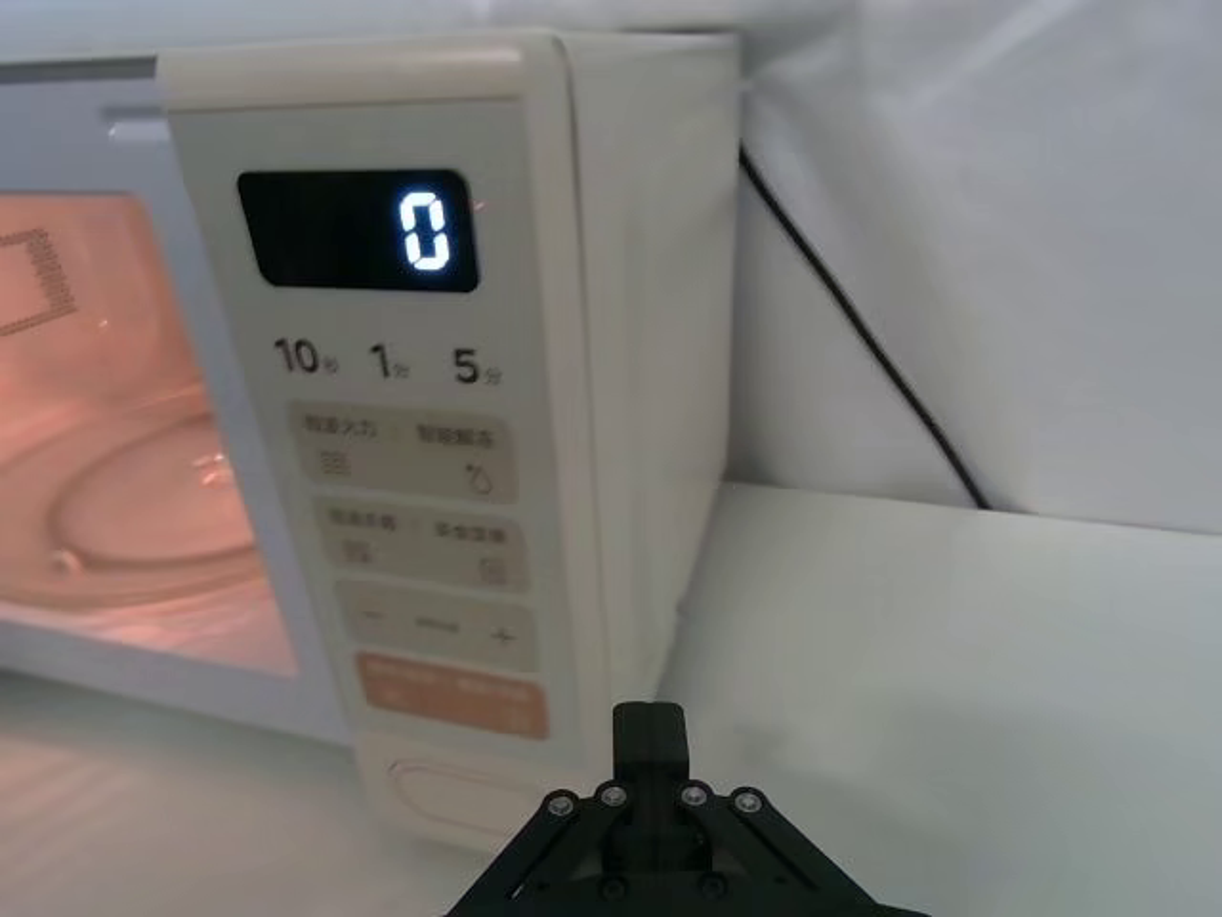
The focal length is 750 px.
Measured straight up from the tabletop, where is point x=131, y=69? Relative to the tabletop, the height of point x=131, y=69 is 25.0 cm.
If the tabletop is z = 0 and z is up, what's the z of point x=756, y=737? Measured up from the tabletop, point x=756, y=737 is at 0.0 cm.
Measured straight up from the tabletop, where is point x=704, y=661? Point x=704, y=661 is 0.0 cm above the tabletop.
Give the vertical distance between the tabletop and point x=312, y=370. Point x=312, y=370 is 18.7 cm above the tabletop.
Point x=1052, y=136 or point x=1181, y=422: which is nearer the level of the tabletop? The one that's lower is point x=1181, y=422.
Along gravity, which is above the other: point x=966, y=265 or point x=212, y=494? The one that's higher is point x=966, y=265.
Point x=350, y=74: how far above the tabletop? Measured up from the tabletop, point x=350, y=74 is at 24.7 cm.
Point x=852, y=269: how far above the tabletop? Point x=852, y=269 is 14.2 cm above the tabletop.
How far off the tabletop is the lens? The lens's height over the tabletop is 24.7 cm.
